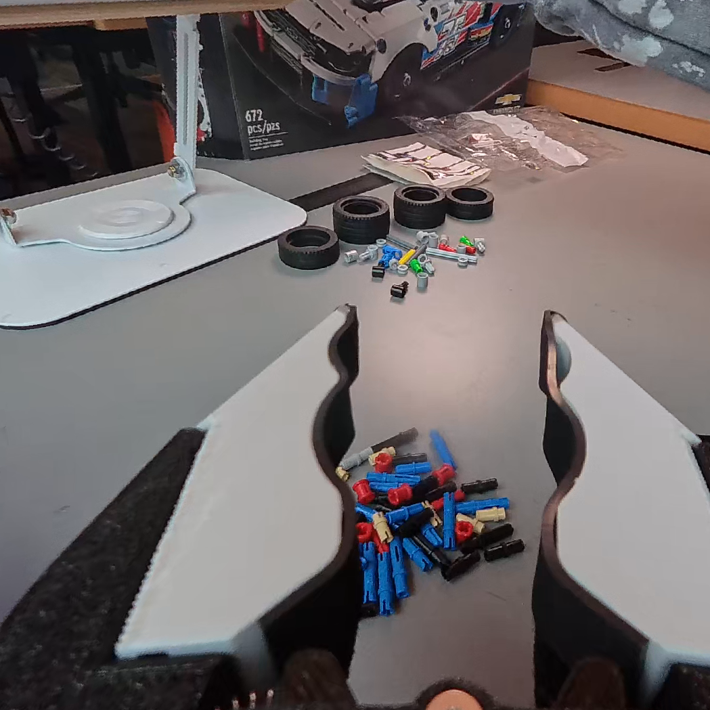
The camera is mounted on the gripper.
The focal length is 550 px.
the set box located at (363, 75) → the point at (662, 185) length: 32.8 cm
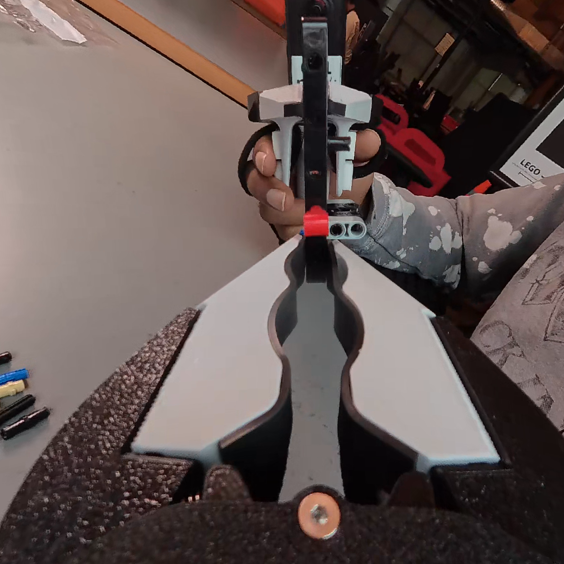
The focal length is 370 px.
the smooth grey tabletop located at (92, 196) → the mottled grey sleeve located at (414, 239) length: 31.1 cm
